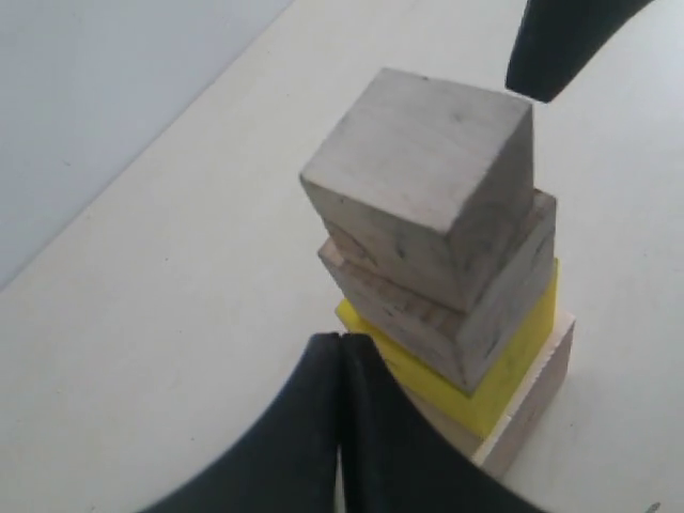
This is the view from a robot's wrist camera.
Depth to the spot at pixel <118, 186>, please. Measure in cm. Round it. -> 50cm.
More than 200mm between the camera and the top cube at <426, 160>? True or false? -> false
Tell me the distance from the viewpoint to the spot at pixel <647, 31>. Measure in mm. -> Its depth is about 417mm.
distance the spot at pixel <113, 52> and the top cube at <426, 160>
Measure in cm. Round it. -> Close to 43cm.
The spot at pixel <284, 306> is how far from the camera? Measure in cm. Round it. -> About 37cm.
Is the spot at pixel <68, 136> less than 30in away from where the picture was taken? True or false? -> true
